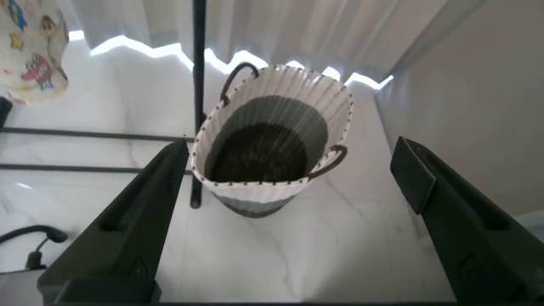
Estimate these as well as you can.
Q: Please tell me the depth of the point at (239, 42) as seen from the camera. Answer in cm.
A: ~128.8 cm.
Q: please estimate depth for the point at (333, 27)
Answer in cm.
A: ~121.9 cm.
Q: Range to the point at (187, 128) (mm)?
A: ~1139 mm.
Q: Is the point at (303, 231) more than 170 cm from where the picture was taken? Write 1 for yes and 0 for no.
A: 0
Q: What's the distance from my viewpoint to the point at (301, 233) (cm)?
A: ~107.1 cm.
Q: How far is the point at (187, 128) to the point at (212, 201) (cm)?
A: ~32.5 cm.
